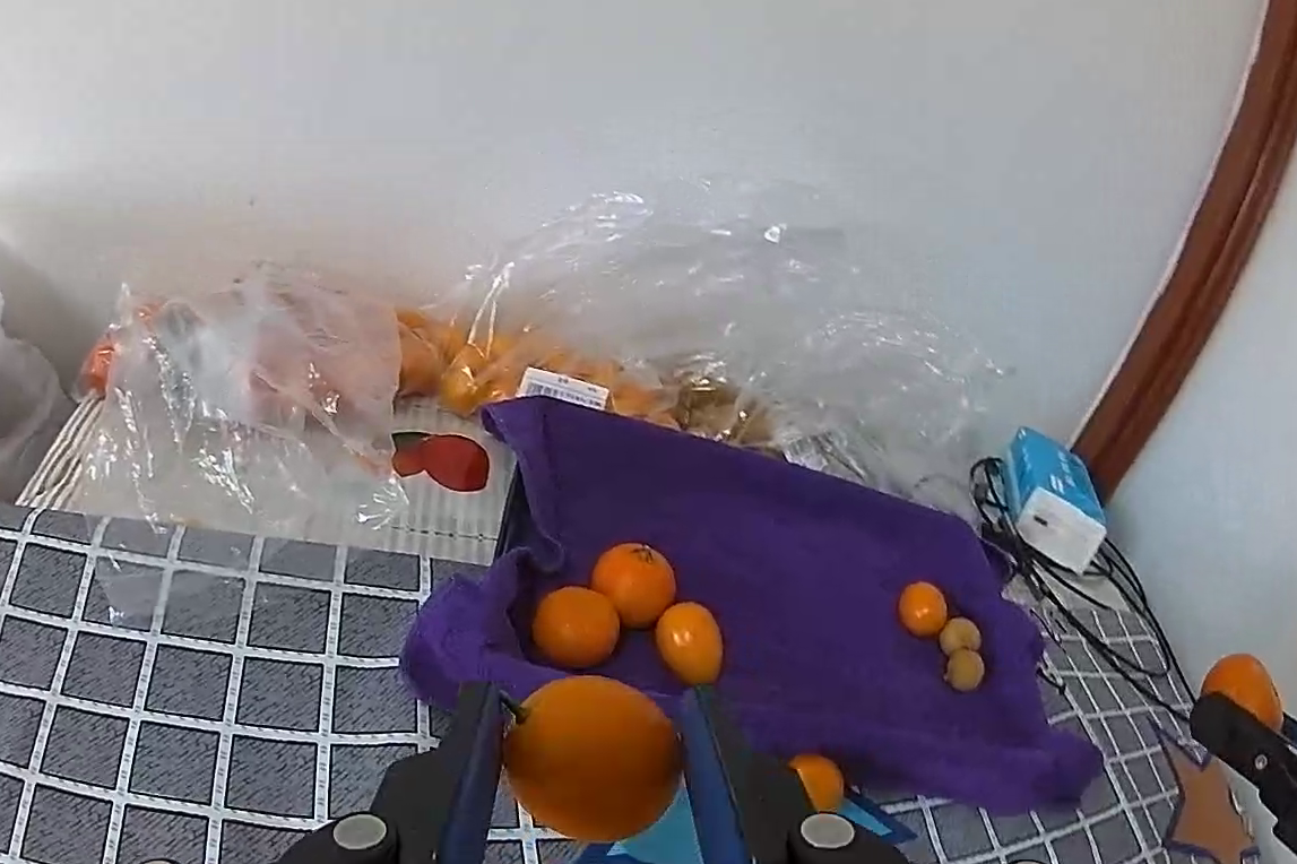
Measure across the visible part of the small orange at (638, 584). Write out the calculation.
Actual size ≈ 4.1 cm
Endpoints: (608, 548), (661, 612)
Size in pixels = √((661 − 608)² + (612 − 548)²) = 83 px
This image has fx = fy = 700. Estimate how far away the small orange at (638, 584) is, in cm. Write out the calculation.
Distance from the camera = focal length × actual size ÷ size in pixels = 700 × 4.1 ÷ 83 = 34.6 cm
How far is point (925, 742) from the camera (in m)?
0.302
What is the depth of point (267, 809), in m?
0.236
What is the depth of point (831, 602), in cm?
41.1
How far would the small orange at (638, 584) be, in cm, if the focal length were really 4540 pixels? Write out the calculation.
Distance from the camera = focal length × actual size ÷ size in pixels = 4540 × 4.1 ÷ 83 = 224.3 cm
